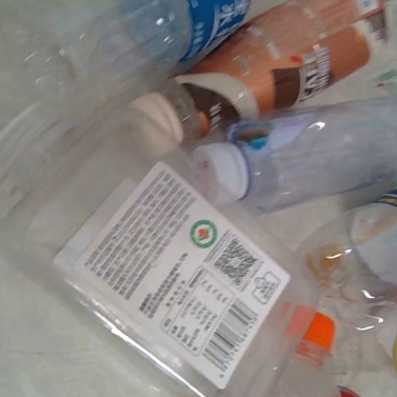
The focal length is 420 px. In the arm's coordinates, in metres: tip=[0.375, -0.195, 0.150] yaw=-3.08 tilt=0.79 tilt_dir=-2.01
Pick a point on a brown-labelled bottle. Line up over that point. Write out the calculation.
Brown-labelled bottle: at (295, 56)
Spot straight below the gripper: (98, 313)
Offset right in the image ≈ 0.098 m
Offset up in the image ≈ 0.127 m
Image right, in the arm's axes = (cos(yaw), sin(yaw)) = (cos(-3.08), sin(-3.08)) = (-0.998, -0.062)
Image up, in the arm's axes = (-sin(yaw), cos(yaw)) = (0.062, -0.998)
Move = offset right × image right + offset up × image up = 0.098 × (-0.998, -0.062) + 0.127 × (0.062, -0.998) = (-0.090, -0.133) m
New position = tip + move = (0.375, -0.195) + (-0.090, -0.133) = (0.285, -0.328) m
Length of the move = √((-0.090)² + (-0.133)²) = 0.161 m
Already lined up (within 0.02 m)? 0.161 ≥ 0.02, so no
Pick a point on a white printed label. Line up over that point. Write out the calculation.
White printed label: at (169, 277)
Spot straight below the gripper: (98, 313)
Offset right in the image ≈ 0.030 m
Offset up in the image ≈ 0.013 m
Image right, in the arm's axes = (cos(yaw), sin(yaw)) = (cos(-3.08), sin(-3.08)) = (-0.998, -0.062)
Image up, in the arm's axes = (-sin(yaw), cos(yaw)) = (0.062, -0.998)
Move = offset right × image right + offset up × image up = 0.030 × (-0.998, -0.062) + 0.013 × (0.062, -0.998) = (-0.029, -0.015) m
New position = tip + move = (0.375, -0.195) + (-0.029, -0.015) = (0.346, -0.210) m
Length of the move = √((-0.029)² + (-0.015)²) = 0.033 m
Already lined up (within 0.02 m)? 0.033 ≥ 0.02, so no
